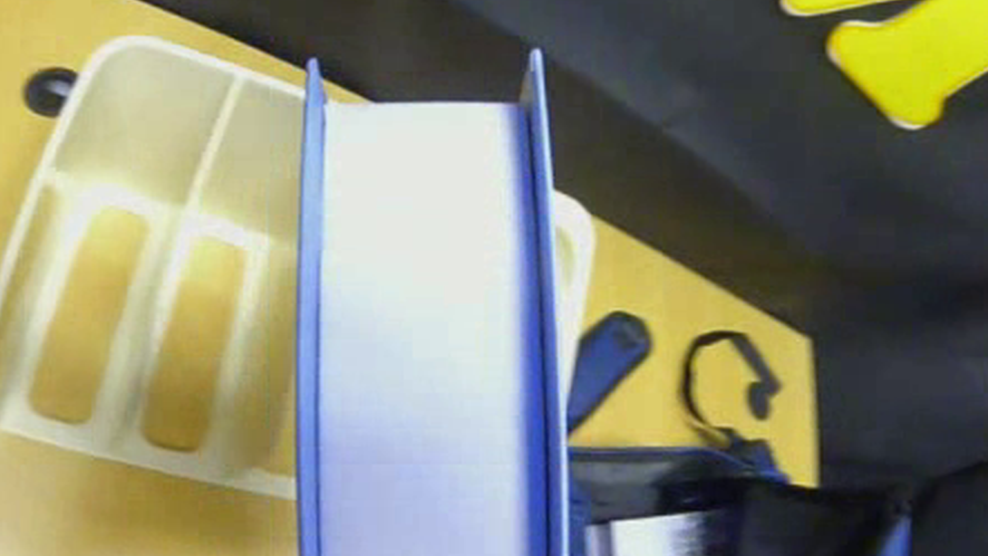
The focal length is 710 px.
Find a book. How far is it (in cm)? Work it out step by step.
Pixel: (427, 483)
Edges: (301, 515), (566, 504)
Apparent size = √((566 − 301)² + (515 − 504)²) = 265 px
True size ≈ 4.1 cm
Depth = focal length × true size / apparent size = 710 × 4.1 / 265 = 11.0 cm
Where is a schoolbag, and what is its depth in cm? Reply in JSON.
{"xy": [783, 550], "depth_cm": 50.9}
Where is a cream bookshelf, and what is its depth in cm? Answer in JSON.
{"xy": [137, 271], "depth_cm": 46.8}
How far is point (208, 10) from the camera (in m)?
0.553
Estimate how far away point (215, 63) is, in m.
0.353
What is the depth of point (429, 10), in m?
0.522
